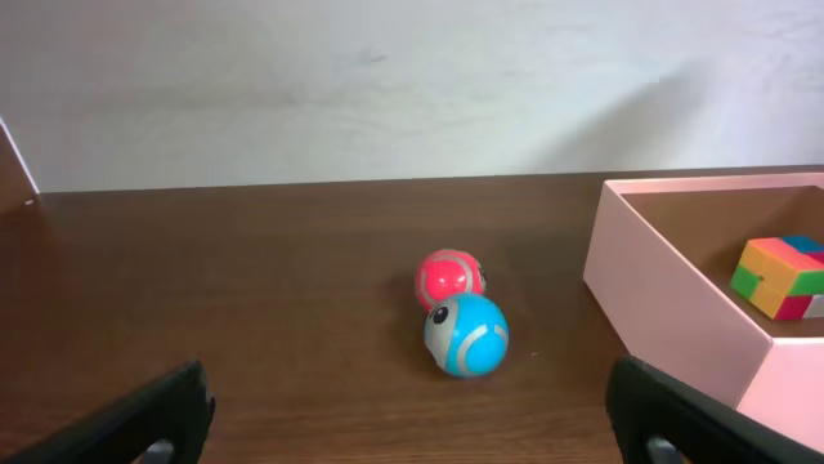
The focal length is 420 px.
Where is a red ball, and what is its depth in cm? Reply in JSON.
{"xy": [451, 276], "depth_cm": 32.8}
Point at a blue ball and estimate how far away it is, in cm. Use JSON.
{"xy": [468, 329], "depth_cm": 27.5}
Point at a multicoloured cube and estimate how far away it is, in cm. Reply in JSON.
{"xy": [779, 272], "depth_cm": 33.3}
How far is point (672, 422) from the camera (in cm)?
7.3
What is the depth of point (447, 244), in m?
0.466
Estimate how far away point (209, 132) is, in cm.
58.7
